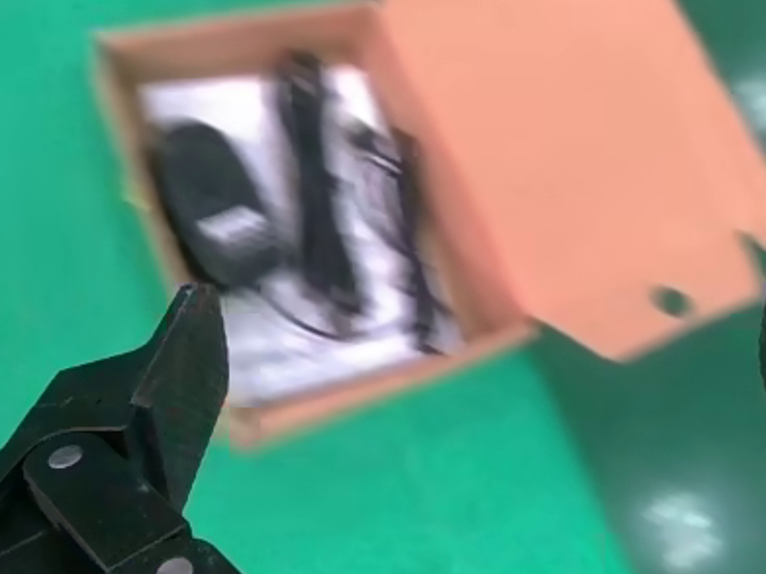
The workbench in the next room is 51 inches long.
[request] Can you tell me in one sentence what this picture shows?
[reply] A blurry view past a dark gripper finger shows an open cardboard box on a green surface, with black items and cables lying on something white inside it.
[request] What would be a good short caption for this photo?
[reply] Open box of black gadgets and cables
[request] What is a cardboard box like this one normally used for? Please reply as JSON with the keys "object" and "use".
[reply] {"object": "cardboard box", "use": "packing, storing and carrying items"}
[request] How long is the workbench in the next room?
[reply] 51 inches
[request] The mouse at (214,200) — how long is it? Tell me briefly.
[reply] Along its longest axis, the mouse at (214,200) measures 10.7 cm.
